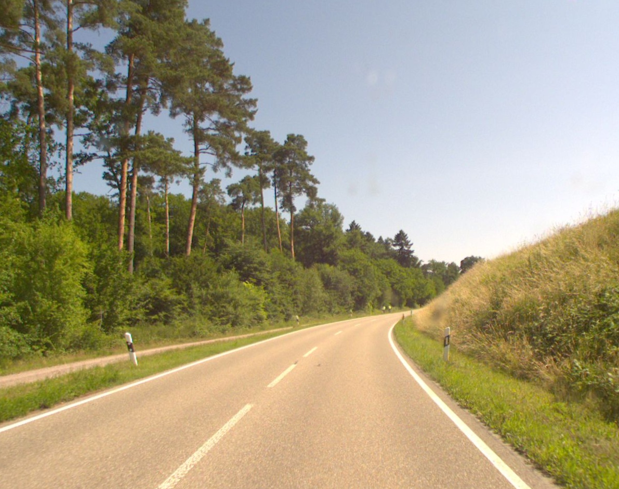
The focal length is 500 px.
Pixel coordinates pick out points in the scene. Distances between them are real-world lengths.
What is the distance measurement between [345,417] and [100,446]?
3.11 meters

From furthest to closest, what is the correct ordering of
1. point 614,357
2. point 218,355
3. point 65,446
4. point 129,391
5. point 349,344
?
point 349,344 > point 218,355 > point 129,391 > point 614,357 > point 65,446

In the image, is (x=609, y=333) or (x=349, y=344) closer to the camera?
(x=609, y=333)

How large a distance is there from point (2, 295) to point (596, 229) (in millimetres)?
22965

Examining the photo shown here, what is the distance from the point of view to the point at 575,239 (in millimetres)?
17093

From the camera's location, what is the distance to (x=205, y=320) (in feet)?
137

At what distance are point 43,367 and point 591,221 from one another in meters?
20.3

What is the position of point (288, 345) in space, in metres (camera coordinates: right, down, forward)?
(-0.83, 4.13, 20.35)

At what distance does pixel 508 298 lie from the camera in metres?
15.8

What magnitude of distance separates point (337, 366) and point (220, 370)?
9.81ft

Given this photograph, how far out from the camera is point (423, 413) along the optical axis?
680 centimetres

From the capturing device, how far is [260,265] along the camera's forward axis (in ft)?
191

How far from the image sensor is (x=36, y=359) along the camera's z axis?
1981cm

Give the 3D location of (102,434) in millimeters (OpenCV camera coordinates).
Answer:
(-2556, 2325, 6155)

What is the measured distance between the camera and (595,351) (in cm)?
867

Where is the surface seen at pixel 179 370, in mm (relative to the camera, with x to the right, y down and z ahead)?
(-3329, 3213, 12849)

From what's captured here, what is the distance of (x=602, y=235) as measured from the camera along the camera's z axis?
1599 cm

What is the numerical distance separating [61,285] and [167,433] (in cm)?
1854

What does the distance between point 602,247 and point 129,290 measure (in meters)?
26.4

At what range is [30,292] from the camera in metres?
21.7

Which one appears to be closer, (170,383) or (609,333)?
(609,333)

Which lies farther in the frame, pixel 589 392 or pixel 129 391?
pixel 129 391

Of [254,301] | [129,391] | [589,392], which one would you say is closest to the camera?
[589,392]
